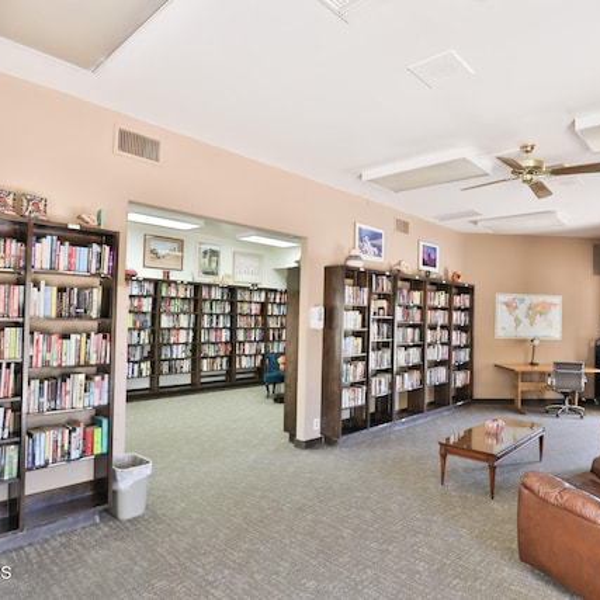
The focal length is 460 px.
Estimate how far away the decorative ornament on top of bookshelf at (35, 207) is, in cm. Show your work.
Endpoints: (19, 205), (48, 205)
Physical size ≈ 19.6 cm
Apparent size = 48 - 19 = 29 px
Depth = focal length * physical size / apparent size = 460 * 19.6 / 29 = 310.9 cm
